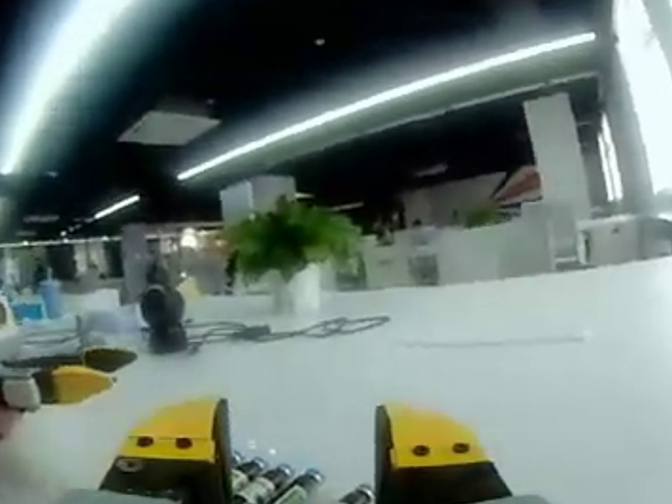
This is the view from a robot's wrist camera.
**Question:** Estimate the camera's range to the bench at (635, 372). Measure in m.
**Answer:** about 0.30m

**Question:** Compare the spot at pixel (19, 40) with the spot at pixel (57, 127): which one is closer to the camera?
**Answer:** the spot at pixel (19, 40)

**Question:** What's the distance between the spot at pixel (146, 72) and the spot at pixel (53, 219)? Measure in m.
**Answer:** about 3.05m

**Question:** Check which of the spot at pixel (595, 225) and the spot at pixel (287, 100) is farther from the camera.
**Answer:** the spot at pixel (287, 100)

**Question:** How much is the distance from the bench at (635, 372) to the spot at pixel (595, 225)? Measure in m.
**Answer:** about 2.85m

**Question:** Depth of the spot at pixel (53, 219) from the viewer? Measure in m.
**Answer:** about 4.70m

